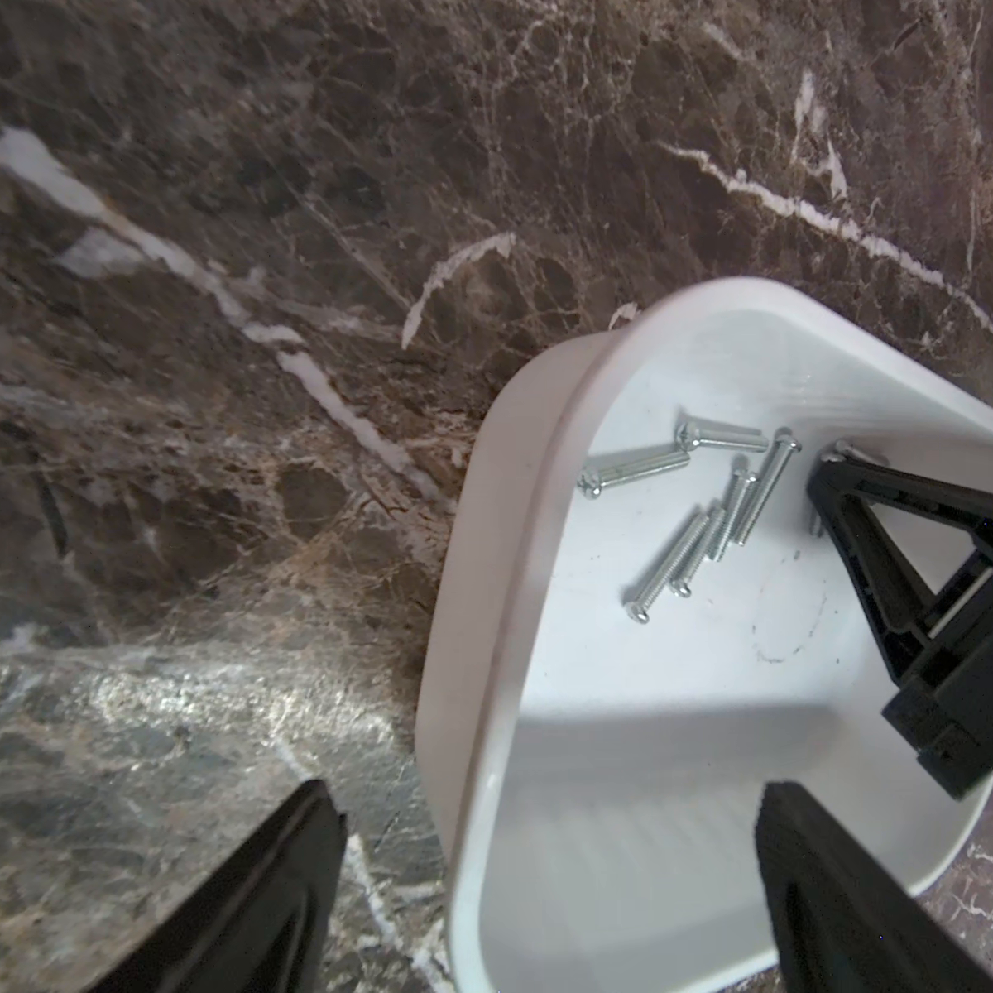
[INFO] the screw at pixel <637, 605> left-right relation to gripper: right
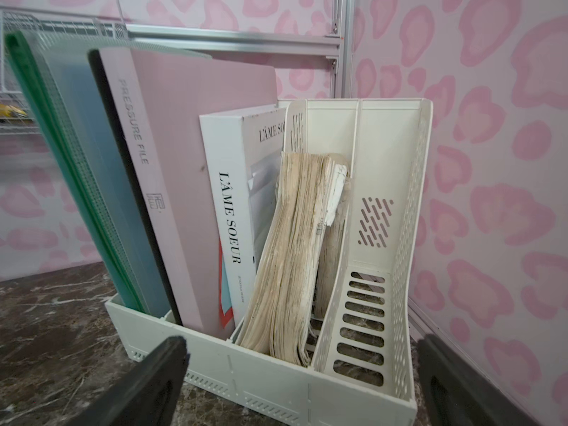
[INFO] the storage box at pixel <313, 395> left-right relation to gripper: right
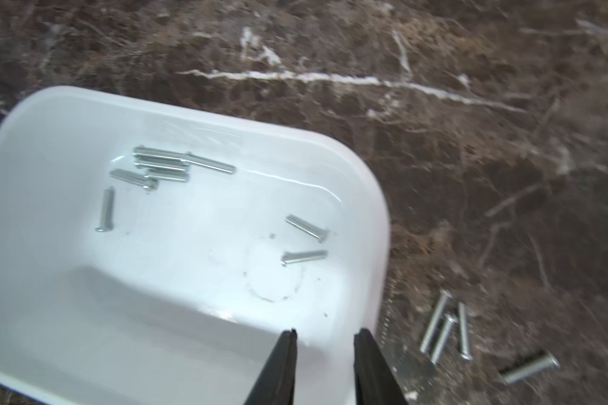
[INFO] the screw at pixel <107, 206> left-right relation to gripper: left
